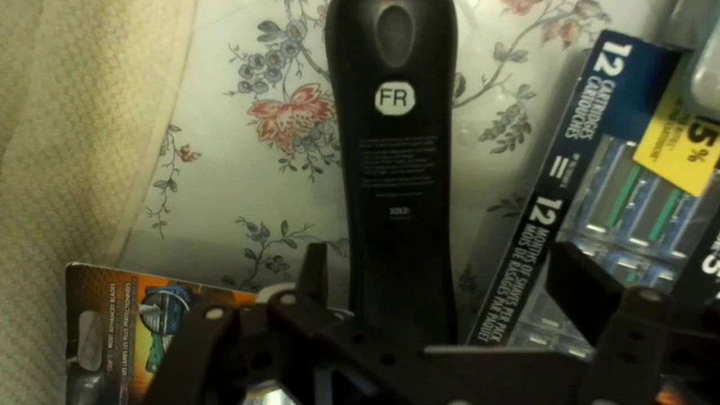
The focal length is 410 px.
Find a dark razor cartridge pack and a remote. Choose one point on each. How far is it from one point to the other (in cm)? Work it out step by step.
Dark razor cartridge pack: pixel (534, 225), depth ≈ 16.9 cm
Remote: pixel (396, 169), depth ≈ 16.2 cm
Gap in the image plane ≈ 6.1 cm
Depth gap = 16.9 - 16.2 = 0.7 cm
Straight-line distance = √(gap in the image plane² + depth gap²) = √(6.1² + 0.7²) = 6.1 cm
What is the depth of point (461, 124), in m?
0.18
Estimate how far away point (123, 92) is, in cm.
18.6
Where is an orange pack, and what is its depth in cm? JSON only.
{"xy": [135, 304], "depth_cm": 18.8}
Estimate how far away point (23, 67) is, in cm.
16.6
